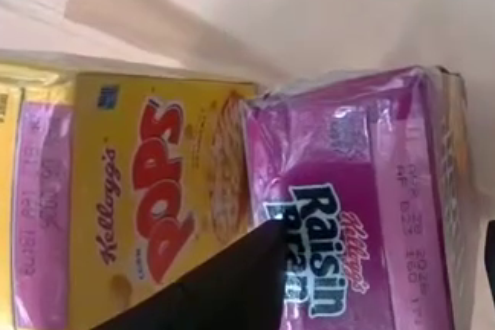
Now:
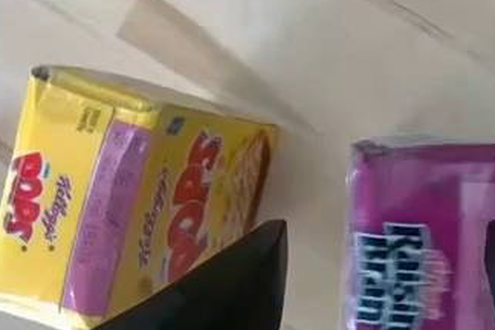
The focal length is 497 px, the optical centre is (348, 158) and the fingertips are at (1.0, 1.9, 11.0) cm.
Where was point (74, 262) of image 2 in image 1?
[16, 275]
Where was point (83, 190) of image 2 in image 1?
[7, 191]
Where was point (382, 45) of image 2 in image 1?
out of view
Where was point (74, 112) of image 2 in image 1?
out of view
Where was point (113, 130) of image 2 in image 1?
[26, 114]
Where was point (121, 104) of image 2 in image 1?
[28, 82]
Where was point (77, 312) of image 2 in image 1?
out of view
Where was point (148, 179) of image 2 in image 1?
[86, 164]
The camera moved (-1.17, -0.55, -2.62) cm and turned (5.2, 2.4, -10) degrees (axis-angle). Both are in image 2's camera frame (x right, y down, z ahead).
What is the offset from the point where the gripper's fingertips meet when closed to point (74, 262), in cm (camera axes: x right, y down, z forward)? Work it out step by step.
In image 1: (16, 275)
Lens distortion: small
Corrected for the turn = (16, 275) rotated by (-5.2, -2.4, 10) degrees = (-43, 263)
Disparity in x = -43 - 74 = -117 px
Pixels from centre = -43 - 348 = -391 px
Depth = (focal length · move right - pixels from centre · move ahead) / disparity = (497 · (-1.17) - (-391) · (-2.62)) / (-117) = (-581.49 - 1024.42) / (-117) = -1605.91 / (-117) = 13.7 cm
Right of the camera ≈ -7.7 cm
Down from the camera ≈ 2.9 cm
From the fingertips = (right, down, depth) - fingertips = (-7.7, 2.9, 13.7) - (1.0, 1.9, 11.0) = (-8.7, 1.0, 2.7) cm
Would the fingertips close on that exact spot? no
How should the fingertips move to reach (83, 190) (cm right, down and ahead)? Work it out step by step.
In image 1: (7, 191)
Lens distortion: small
Corrected for the turn = (7, 191) rotated by (-5.2, -2.4, 10) degrees = (-31, 174)
Disparity in x = -31 - 83 = -114 px
Pixels from centre = -31 - 348 = -379 px
Depth = (focal length · move right - pixels from centre · move ahead) / disparity = (497 · (-1.17) - (-379) · (-2.62)) / (-114) = (-581.49 - 992.98) / (-114) = -1574.47 / (-114) = 13.8 cm
Right of the camera = (x - centre x) · depth / focal length = (83 - 348) · 13.8 / 497 = -7.4 cm
Down from the camera = (y - centre y) · depth / focal length = (190 - 158) · 13.8 / 497 = 0.9 cm
From the fingertips = (right, down, depth) - fingertips = (-7.4, 0.9, 13.8) - (1.0, 1.9, 11.0) = (-8.4, -1.0, 2.8) cm
Would the fingertips close on that exact spot? no
